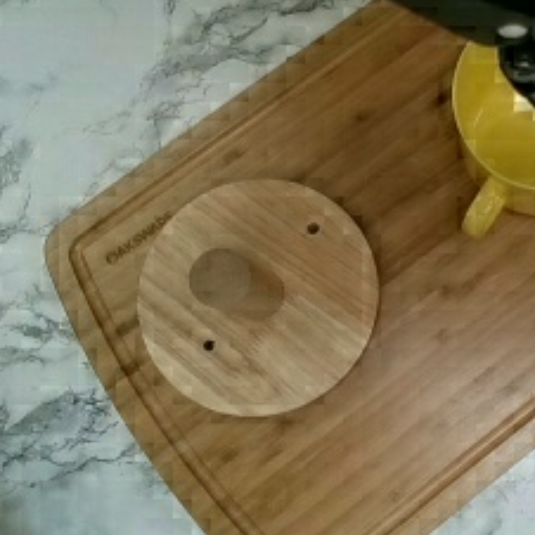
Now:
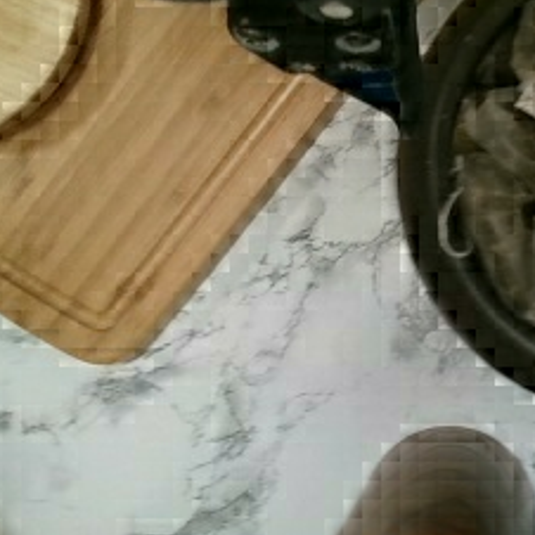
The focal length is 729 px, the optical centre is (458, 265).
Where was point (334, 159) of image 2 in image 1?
[518, 488]
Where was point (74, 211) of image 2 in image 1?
[309, 485]
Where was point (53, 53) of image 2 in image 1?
[340, 371]
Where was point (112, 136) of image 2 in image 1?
[356, 433]
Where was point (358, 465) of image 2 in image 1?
out of view
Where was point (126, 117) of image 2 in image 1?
[371, 421]
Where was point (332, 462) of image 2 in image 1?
out of view
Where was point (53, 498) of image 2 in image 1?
out of view
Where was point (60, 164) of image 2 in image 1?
[308, 444]
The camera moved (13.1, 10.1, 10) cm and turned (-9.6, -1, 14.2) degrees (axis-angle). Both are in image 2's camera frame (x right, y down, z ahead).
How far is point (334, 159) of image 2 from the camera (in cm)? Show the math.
Same point in image 1: (518, 488)
Lens distortion: small
Corrected for the turn = (518, 488) rotated by (9.6, 1, -14.2) degrees = (565, 339)
Disparity in x = 565 - 334 = 231 px
Pixels from centre = 565 - 458 = 107 px
Depth = (focal length * move right - pixels from centre * move ahead) / disparity = (729 * 13.1 - 107 * 10) / 231 = (9549.9 - 1070) / 231 = 8479.9 / 231 = 36.7 cm
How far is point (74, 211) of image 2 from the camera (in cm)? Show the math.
Same point in image 1: (309, 485)
Lens distortion: small
Corrected for the turn = (309, 485) rotated by (9.6, 1, -14.2) degrees = (369, 384)
Disparity in x = 369 - 74 = 295 px
Pixels from centre = 369 - 458 = -89 px
Depth = (focal length * move right - pixels from centre * move ahead) / disparity = (729 * 13.1 - (-89) * 10) / 295 = (9549.9 - (-890)) / 295 = 10439.9 / 295 = 35.4 cm
